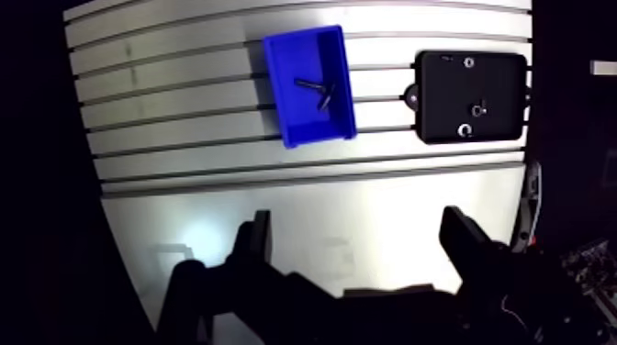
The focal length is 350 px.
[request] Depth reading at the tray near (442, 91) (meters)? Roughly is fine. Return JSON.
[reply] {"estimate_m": 0.51}
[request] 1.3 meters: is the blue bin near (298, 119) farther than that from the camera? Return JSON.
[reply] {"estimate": false}
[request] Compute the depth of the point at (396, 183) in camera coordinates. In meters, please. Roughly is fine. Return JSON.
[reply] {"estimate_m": 0.57}
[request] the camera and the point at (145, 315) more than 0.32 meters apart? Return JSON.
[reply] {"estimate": true}
